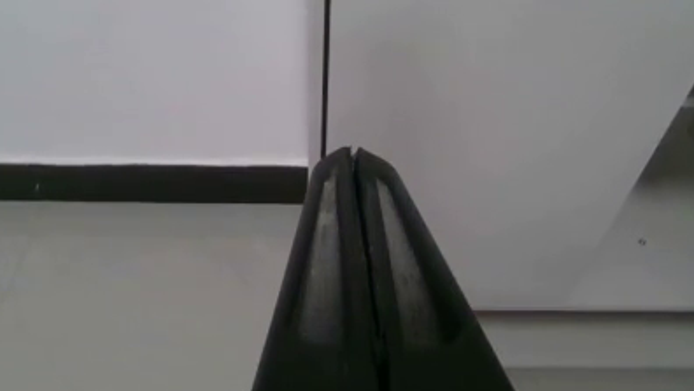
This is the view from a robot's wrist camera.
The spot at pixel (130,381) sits 607 mm from the camera.
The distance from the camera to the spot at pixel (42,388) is 595 mm.
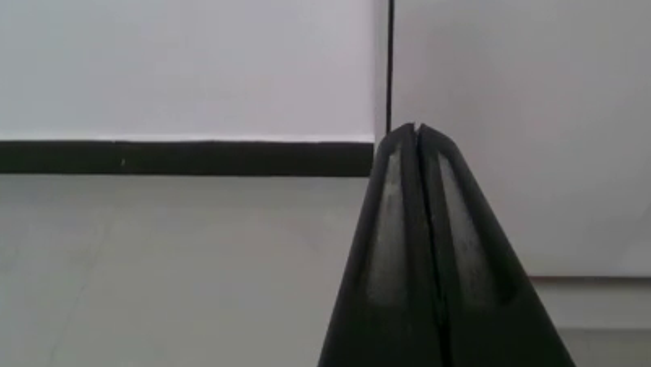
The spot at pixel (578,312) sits 621 mm from the camera.
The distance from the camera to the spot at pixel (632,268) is 514 mm.
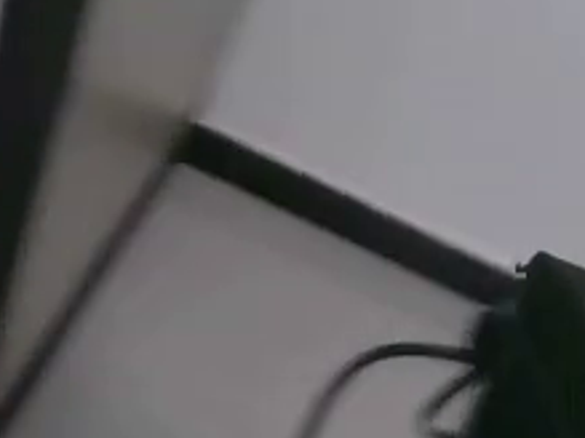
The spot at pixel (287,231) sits 1204 mm from the camera.
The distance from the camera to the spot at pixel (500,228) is 1220 mm.
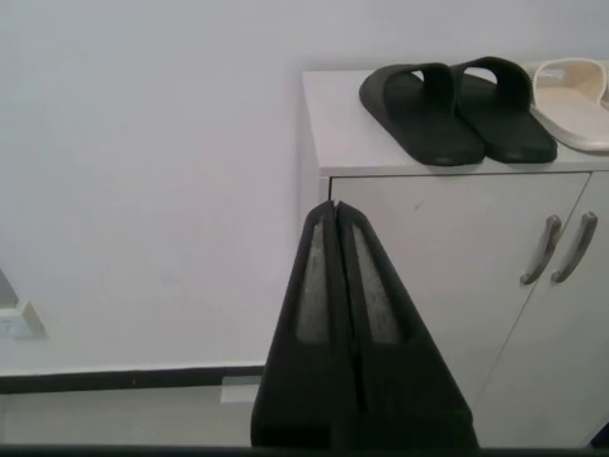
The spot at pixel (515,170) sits 360 mm from the camera.
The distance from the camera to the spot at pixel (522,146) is 350 mm.
